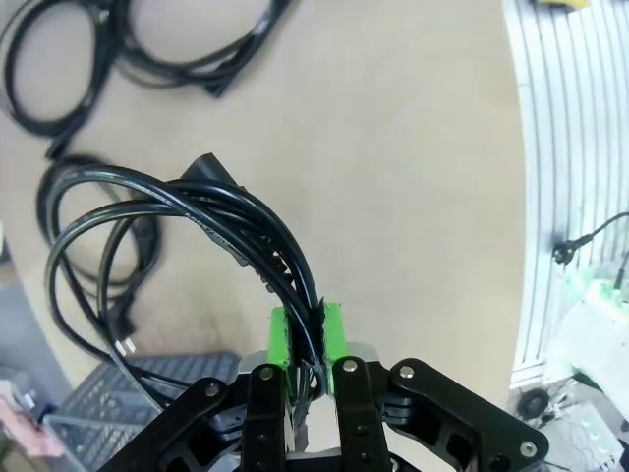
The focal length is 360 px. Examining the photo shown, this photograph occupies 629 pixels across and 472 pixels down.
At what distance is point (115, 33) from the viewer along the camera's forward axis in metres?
0.25

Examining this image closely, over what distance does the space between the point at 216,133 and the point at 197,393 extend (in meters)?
0.24

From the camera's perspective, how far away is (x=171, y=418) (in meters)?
0.09

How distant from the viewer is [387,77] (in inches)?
10.68

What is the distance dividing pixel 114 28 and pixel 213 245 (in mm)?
229

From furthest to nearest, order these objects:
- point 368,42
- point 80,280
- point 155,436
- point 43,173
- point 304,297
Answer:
1. point 80,280
2. point 43,173
3. point 368,42
4. point 304,297
5. point 155,436

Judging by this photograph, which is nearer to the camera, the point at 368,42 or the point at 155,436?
the point at 155,436

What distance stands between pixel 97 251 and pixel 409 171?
1.061ft

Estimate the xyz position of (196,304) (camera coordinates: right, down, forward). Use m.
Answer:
(-0.122, 0.065, 0.349)

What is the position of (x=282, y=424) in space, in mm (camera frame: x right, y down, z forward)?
(-8, 46, 82)

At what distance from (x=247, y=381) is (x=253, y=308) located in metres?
0.25

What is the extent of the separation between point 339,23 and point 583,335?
1.926 feet

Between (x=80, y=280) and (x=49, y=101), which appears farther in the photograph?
(x=80, y=280)

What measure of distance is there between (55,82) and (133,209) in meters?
0.29

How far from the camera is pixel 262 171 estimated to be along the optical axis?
302mm

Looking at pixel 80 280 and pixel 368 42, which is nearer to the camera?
pixel 368 42

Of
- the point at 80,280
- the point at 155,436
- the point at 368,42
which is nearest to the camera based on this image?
the point at 155,436

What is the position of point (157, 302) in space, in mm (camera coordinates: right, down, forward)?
(-166, 65, 350)

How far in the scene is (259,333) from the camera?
1.174ft

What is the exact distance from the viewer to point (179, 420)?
85 millimetres

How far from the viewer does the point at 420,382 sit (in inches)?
3.87

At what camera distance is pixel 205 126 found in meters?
0.29

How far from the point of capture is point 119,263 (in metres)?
0.34
